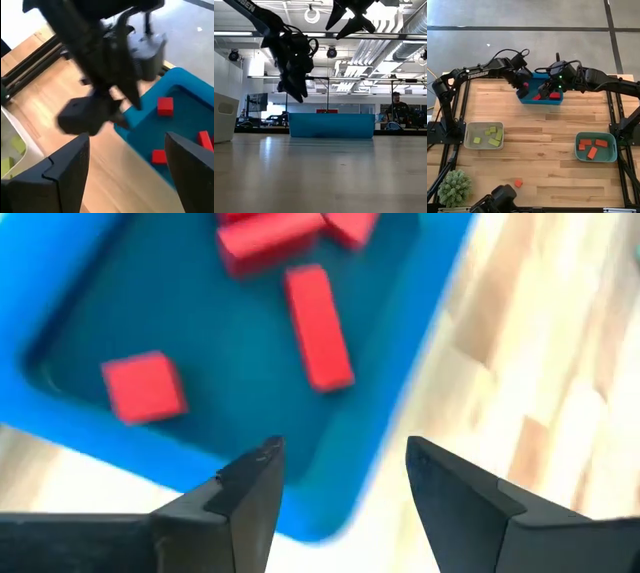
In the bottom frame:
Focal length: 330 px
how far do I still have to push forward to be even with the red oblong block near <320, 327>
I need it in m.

Around 0.107 m to go.

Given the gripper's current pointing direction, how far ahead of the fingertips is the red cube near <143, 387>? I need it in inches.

Around 2.4 in forward.

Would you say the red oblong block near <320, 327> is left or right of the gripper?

From what I can see, left.

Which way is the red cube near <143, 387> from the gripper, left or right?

Confirmed: left.

